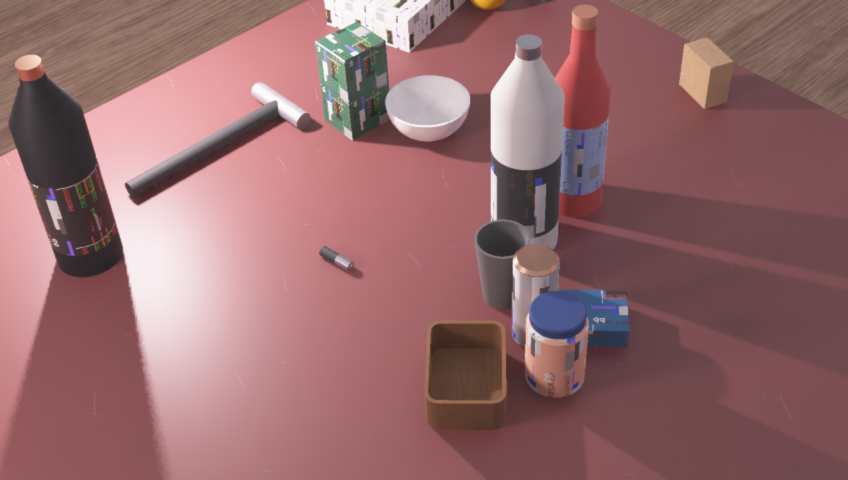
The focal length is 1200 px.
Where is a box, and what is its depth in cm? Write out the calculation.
Location: (706, 72)
Edges: (701, 105), (710, 40)
Size in the image = sqrt((710 - 701)^2 + (105 - 40)^2) = 66 px
Real size ≈ 9.5 cm
Depth = focal length * real size / size in the image = 1200 * 9.5 / 66 = 172.7 cm
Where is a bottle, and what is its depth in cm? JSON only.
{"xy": [583, 119], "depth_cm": 150.7}
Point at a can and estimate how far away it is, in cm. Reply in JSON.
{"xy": [531, 283], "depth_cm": 137.2}
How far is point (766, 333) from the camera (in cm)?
145.9
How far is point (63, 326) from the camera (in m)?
1.515
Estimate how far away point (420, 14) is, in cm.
190.2
